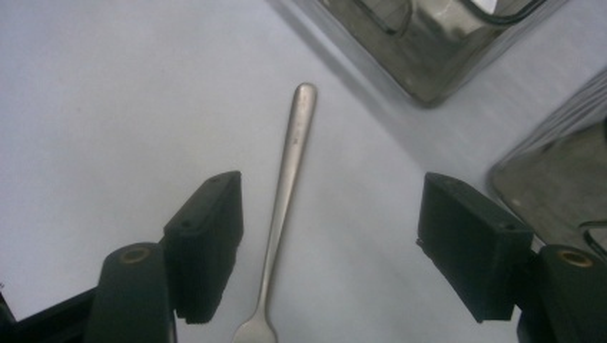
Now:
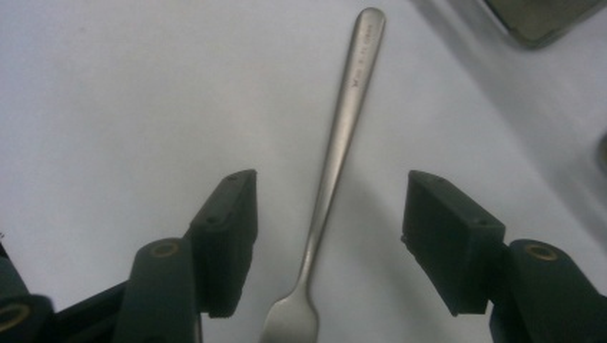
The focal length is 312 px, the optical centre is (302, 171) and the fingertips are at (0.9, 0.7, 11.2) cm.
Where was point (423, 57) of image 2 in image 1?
[348, 118]
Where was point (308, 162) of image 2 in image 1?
[261, 204]
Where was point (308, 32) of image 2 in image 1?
[258, 103]
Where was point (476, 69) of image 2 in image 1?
[389, 124]
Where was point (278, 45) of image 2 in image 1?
[235, 114]
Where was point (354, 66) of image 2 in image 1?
[294, 127]
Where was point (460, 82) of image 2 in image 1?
[378, 135]
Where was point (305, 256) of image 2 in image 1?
[263, 281]
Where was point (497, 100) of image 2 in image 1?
[407, 147]
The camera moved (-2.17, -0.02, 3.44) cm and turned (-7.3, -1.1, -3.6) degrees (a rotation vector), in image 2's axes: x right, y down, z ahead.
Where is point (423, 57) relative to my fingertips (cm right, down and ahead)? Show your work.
Same point in image 1: (348, 118)
Lens distortion: small
Without the rotation = (348, 118) rotated by (7.3, 1.1, 3.6) degrees = (360, 79)
Parallax in x = 360 − 423 = -63 px
Pixels from centre = 360 − 302 = 58 px
Depth = (focal length × move right − pixels from centre × move ahead) / parallax = (312 × (-2.17) − 58 × 3.44) / (-63) = (-677.04 − 199.52) / (-63) = -876.56 / (-63) = 13.9 cm
Right of the camera = (x − centre x) × depth / focal length = (423 − 302) × 13.9 / 312 = 5.4 cm
Down from the camera = (y − centre y) × depth / focal length = (57 − 171) × 13.9 / 312 = -5.1 cm
Offset = (right, down, depth) − fingertips = (5.4, -5.1, 13.9) − (0.9, 0.7, 11.2) = (4.5, -5.8, 2.7) cm
If I closed now, would that point be between the fingertips? no
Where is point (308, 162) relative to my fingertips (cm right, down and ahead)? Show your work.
Same point in image 1: (261, 204)
Lens distortion: small
Without the rotation = (261, 204) rotated by (7.3, 1.1, 3.6) degrees = (267, 162)
Parallax in x = 267 − 308 = -41 px
Pixels from centre = 267 − 302 = -35 px
Depth = (focal length × move right − pixels from centre × move ahead) / parallax = (312 × (-2.17) − (-35) × 3.44) / (-41) = (-677.04 − (-120.4)) / (-41) = -556.64 / (-41) = 13.6 cm
Right of the camera = (x − centre x) × depth / focal length = (308 − 302) × 13.6 / 312 = 0.3 cm
Down from the camera = (y − centre y) × depth / focal length = (162 − 171) × 13.6 / 312 = -0.4 cm
Offset = (right, down, depth) − fingertips = (0.3, -0.4, 13.6) − (0.9, 0.7, 11.2) = (-0.6, -1.1, 2.4) cm
If I closed now, would that point be between the fingertips? no
